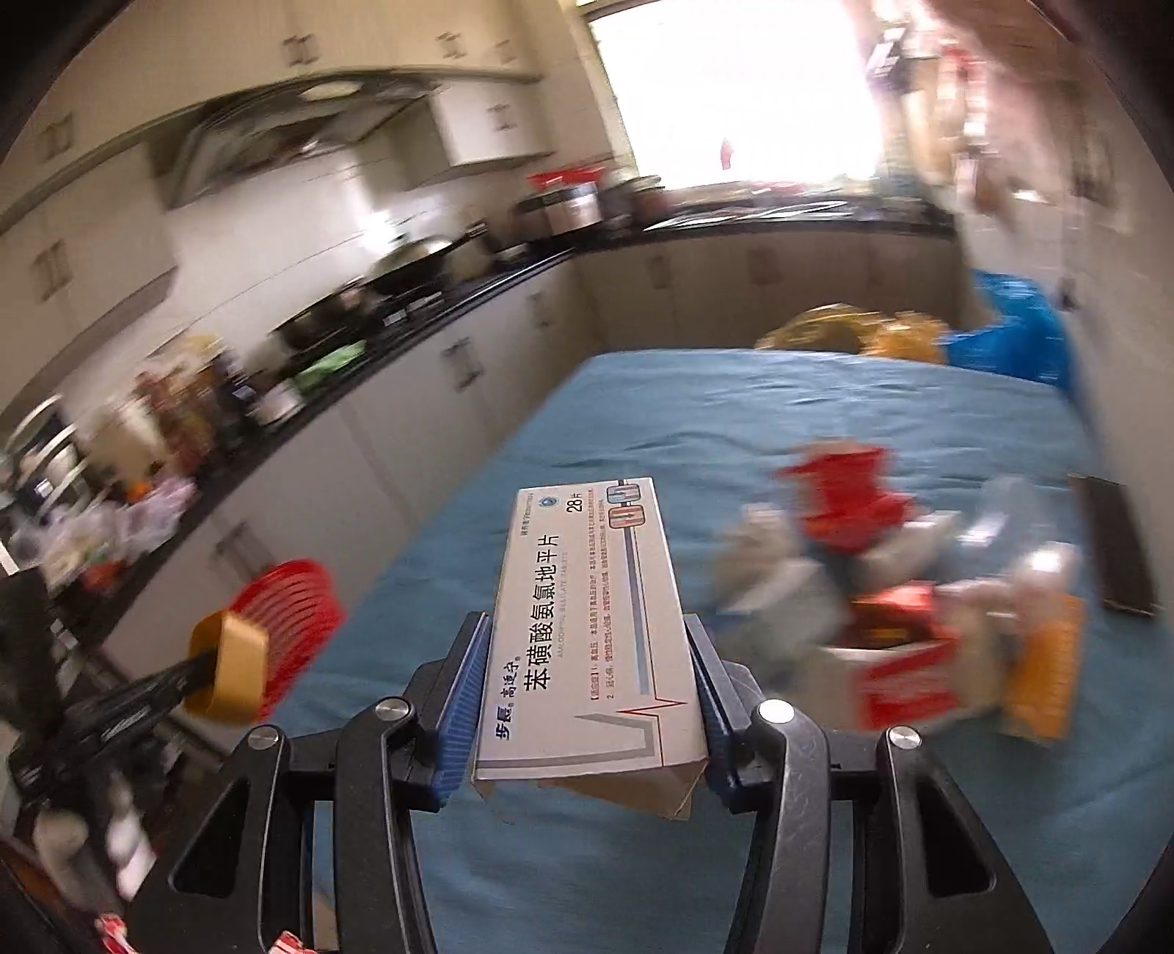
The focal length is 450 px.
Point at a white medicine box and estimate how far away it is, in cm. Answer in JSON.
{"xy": [588, 624], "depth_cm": 10.8}
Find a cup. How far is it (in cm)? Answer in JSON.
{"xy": [228, 668], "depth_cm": 18.0}
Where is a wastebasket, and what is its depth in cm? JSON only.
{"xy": [290, 632], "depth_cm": 48.1}
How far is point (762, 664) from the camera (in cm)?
20.0
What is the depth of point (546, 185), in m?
1.52
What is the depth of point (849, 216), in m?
1.05
